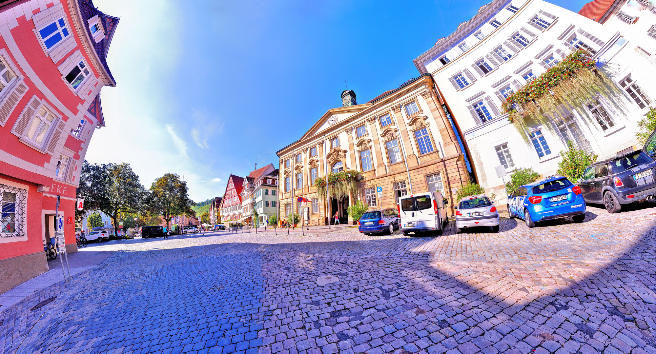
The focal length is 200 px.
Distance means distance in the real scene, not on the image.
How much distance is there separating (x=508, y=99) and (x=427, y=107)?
19.3 ft

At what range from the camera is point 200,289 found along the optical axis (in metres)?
4.53

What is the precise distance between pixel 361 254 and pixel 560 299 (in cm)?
471

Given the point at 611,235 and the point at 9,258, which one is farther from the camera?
the point at 9,258

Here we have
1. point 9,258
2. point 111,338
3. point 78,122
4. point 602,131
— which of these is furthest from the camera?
point 602,131

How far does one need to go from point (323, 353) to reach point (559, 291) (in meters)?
3.51

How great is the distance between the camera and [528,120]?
46.2ft

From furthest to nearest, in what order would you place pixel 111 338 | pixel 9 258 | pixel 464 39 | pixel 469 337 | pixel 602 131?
pixel 464 39, pixel 602 131, pixel 9 258, pixel 111 338, pixel 469 337

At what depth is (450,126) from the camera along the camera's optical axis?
1764cm

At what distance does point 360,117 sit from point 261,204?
27369 mm

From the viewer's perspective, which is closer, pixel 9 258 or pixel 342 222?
pixel 9 258

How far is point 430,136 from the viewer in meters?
18.4

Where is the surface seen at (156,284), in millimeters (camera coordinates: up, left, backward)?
(-2847, 4537, -5336)

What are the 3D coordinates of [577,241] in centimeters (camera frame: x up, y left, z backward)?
(-163, -631, -512)

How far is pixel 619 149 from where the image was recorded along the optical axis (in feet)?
36.6

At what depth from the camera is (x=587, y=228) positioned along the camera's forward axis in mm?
5949

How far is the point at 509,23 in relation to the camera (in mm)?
16781

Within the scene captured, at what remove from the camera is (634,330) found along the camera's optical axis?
2.04 m

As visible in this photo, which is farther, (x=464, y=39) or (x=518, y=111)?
(x=464, y=39)

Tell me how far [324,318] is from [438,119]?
19.3m

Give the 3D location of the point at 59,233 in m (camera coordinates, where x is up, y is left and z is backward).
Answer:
(-1.90, 9.08, -6.83)

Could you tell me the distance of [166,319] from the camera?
323 centimetres

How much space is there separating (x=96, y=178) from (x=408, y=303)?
3882 cm
